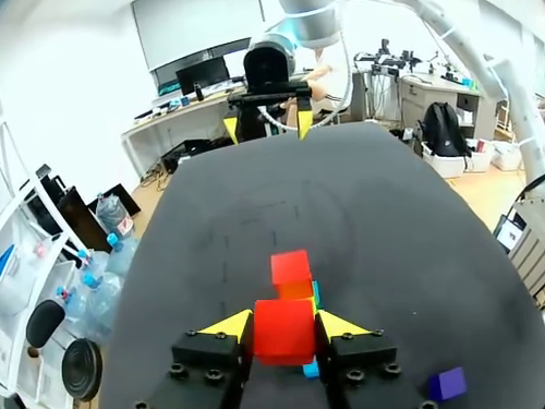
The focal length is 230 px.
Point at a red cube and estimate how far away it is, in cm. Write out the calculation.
Pixel: (290, 269)
Endpoints: (271, 278), (310, 272)
Size in the image = √((310 - 271)² + (278 - 272)²) = 39 px
Actual size ≈ 3.1 cm
Depth = focal length × actual size / size in the image = 230 × 3.1 / 39 = 18.3 cm
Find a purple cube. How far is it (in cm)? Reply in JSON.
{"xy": [448, 385], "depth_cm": 14.1}
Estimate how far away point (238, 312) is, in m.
0.289
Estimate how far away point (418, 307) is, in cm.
24.3
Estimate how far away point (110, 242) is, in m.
0.962
